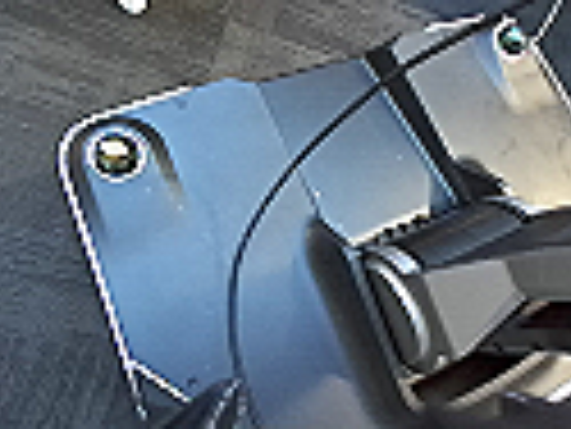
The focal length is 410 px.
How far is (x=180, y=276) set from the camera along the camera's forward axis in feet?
1.264

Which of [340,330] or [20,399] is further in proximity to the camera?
[20,399]

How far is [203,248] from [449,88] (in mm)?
370

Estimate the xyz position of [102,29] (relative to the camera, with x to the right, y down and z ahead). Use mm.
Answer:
(-303, -308, 692)

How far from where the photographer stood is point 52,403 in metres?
0.577

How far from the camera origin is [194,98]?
437 mm

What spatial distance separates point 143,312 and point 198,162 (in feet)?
0.509

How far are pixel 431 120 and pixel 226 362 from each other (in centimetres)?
36.8

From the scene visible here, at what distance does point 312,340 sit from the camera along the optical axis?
40.0 centimetres

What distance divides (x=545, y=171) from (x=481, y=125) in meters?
0.111

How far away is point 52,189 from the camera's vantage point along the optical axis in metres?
0.621

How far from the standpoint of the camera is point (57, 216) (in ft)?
2.025

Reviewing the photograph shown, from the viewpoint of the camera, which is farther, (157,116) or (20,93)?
(20,93)

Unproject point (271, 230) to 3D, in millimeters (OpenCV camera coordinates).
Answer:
(-14, 16, 417)

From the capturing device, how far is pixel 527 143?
542 millimetres

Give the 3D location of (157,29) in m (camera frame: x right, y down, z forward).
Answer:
(-0.221, -0.320, 0.720)

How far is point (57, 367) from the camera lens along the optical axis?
0.587 metres

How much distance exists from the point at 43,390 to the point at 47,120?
39.9cm

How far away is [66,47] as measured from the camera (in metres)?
0.670

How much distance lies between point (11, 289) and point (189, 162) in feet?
1.240
